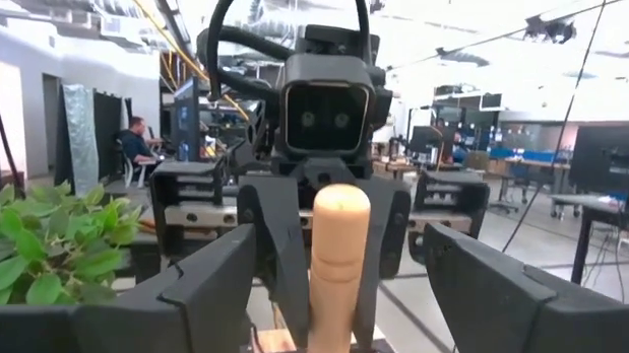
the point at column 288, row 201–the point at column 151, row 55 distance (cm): 605
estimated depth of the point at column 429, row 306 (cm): 269
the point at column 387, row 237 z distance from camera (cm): 17
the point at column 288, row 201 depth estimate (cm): 16
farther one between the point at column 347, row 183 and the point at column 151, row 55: point at column 151, row 55
